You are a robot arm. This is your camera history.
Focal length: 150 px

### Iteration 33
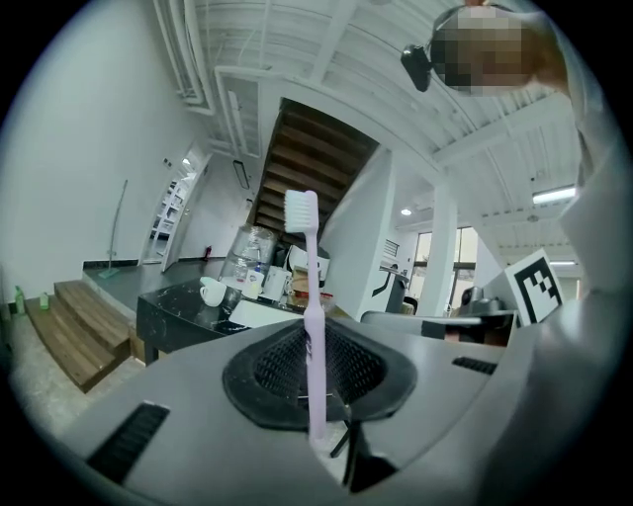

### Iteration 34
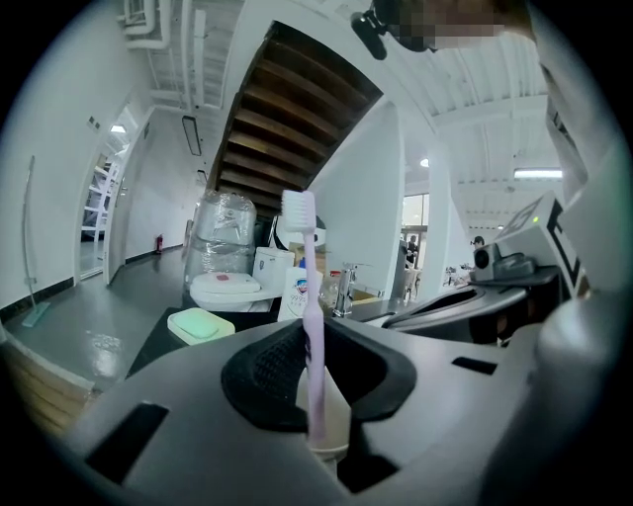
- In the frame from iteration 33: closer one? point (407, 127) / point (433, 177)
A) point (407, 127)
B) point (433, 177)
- A)
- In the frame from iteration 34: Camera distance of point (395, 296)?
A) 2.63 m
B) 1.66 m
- B)
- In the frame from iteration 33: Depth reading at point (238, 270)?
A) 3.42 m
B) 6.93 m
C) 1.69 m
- C)
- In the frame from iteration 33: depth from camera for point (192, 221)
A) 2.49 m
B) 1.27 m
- A)
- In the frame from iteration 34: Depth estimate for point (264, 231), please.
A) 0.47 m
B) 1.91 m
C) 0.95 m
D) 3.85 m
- B)
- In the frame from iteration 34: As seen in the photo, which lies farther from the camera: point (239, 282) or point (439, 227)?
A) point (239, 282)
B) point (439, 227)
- B)
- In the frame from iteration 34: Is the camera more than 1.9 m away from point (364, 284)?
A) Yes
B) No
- B)
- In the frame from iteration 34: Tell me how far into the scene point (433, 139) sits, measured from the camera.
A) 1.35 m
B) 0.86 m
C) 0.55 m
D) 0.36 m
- A)
